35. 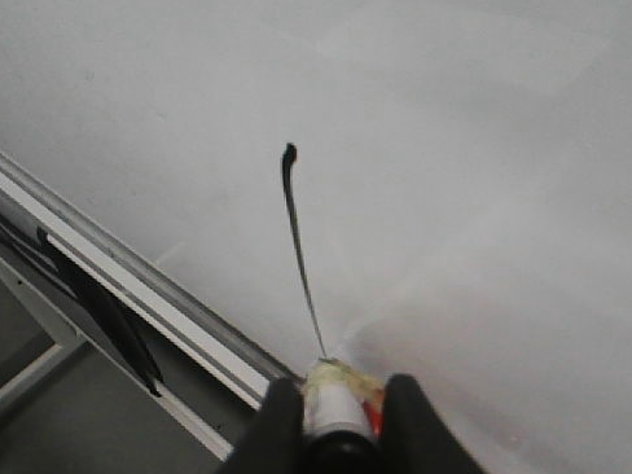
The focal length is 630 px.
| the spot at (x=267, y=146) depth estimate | 0.161m |
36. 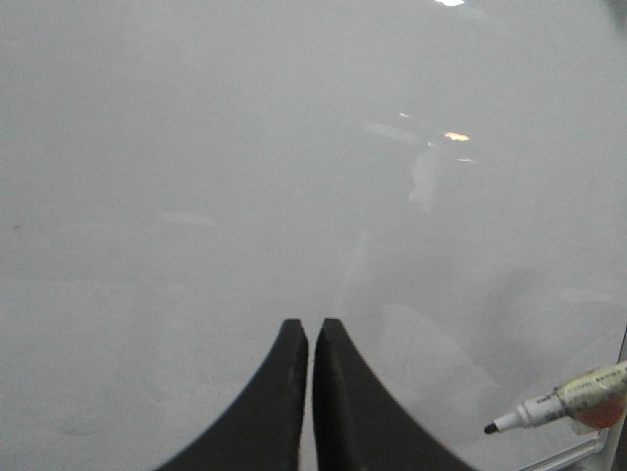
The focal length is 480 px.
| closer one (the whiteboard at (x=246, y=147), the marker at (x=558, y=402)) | the whiteboard |
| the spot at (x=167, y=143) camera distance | 0.195m |
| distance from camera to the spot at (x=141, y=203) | 0.193m |
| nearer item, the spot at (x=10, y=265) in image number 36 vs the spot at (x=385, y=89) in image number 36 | the spot at (x=10, y=265) in image number 36 |
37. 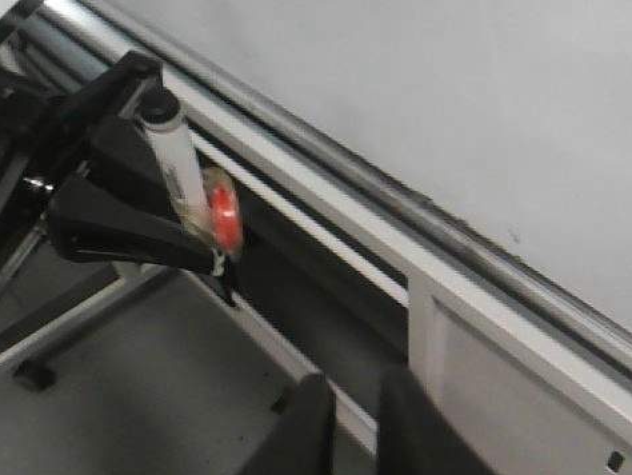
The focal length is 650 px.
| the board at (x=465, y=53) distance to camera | 0.262m |
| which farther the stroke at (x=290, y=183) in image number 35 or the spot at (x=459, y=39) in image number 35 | the stroke at (x=290, y=183) in image number 35 |
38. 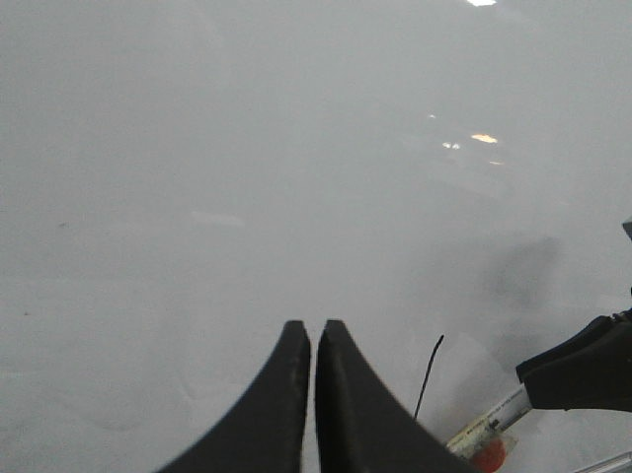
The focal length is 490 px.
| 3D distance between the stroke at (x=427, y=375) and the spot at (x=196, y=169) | 0.209m |
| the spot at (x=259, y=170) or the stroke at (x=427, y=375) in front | the spot at (x=259, y=170) |
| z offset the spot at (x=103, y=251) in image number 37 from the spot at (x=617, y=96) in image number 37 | 0.086m |
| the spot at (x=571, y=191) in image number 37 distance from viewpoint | 0.258m |
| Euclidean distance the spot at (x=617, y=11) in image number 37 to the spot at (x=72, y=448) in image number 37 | 1.224m |
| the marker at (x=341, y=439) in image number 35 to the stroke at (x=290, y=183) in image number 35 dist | 0.086m |
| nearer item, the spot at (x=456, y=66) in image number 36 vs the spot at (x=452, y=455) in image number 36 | the spot at (x=452, y=455) in image number 36 |
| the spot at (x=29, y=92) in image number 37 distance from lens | 0.298m |
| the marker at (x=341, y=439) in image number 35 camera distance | 0.091m |
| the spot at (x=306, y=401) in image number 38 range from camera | 0.082m |
